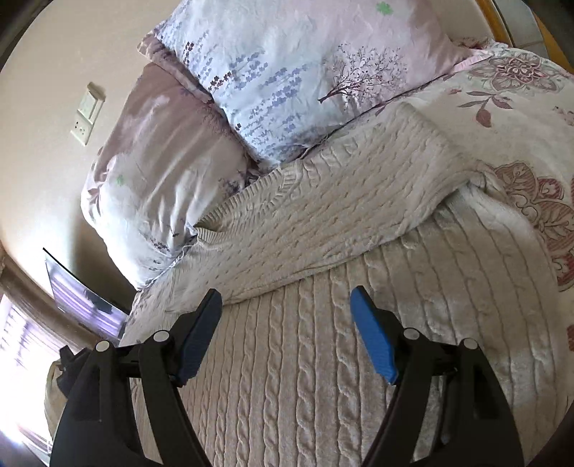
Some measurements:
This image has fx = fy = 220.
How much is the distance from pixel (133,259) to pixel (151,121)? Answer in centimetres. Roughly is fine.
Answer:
The distance is about 31 centimetres.
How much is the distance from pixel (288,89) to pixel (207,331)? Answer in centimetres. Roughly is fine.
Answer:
The distance is about 29 centimetres.
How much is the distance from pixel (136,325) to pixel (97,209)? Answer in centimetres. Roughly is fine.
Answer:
The distance is about 31 centimetres.
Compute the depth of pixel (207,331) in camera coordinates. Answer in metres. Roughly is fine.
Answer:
That's 0.09 metres.
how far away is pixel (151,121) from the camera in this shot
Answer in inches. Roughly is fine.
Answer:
11 inches, roughly.
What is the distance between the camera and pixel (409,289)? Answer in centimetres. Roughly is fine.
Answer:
About 11 centimetres from the camera.
